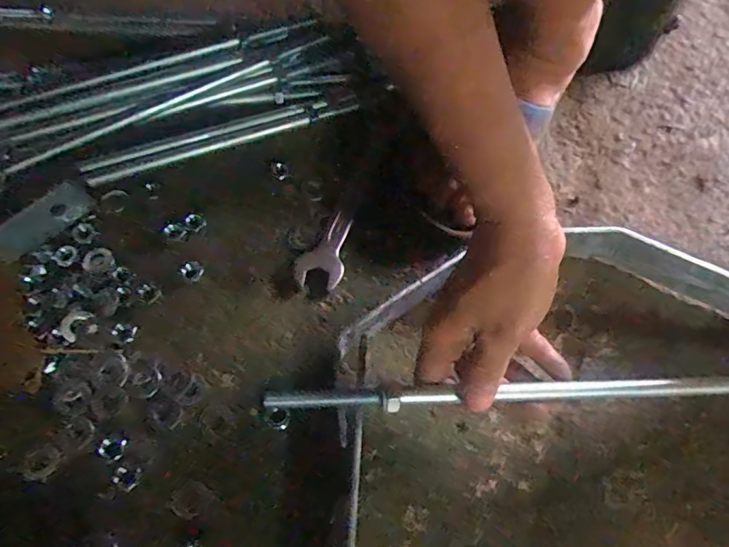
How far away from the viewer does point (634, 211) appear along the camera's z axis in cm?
47.7

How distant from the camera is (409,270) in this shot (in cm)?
43.4

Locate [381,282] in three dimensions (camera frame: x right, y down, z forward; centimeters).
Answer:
(1.4, 0.7, 43.2)

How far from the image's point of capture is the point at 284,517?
342mm

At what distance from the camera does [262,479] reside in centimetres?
35.5

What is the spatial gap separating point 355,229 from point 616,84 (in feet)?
1.176

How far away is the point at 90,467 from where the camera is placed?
34.4 centimetres

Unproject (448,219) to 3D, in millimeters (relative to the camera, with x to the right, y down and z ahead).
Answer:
(74, -48, 440)

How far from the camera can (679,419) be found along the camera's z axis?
385 mm

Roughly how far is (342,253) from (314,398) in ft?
0.525

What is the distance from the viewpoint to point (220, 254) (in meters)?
0.430

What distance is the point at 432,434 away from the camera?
373 mm

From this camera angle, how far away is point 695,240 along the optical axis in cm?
46.6

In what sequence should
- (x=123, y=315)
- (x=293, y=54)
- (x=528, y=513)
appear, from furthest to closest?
(x=293, y=54) → (x=123, y=315) → (x=528, y=513)

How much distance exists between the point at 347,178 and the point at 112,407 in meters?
0.276

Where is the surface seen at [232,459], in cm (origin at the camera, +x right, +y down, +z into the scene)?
(-9.7, 13.6, 36.4)

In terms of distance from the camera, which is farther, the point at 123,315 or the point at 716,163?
the point at 716,163

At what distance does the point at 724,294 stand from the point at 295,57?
0.446 metres

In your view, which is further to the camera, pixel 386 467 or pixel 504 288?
pixel 386 467

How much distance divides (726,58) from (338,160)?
48.9cm

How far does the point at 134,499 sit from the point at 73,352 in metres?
0.120

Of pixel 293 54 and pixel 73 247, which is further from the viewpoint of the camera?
pixel 293 54

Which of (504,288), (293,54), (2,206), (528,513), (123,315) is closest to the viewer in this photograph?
(504,288)
